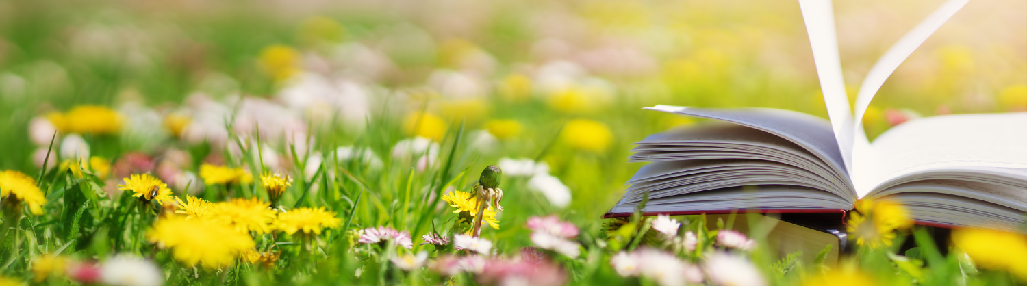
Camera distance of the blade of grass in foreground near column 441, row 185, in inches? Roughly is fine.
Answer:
19 inches
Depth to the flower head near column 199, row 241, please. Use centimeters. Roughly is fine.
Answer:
31 centimeters
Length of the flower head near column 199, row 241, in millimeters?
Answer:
47 millimeters
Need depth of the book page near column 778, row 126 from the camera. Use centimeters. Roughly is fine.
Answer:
44 centimeters
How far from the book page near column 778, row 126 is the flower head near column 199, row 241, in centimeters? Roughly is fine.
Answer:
33 centimeters
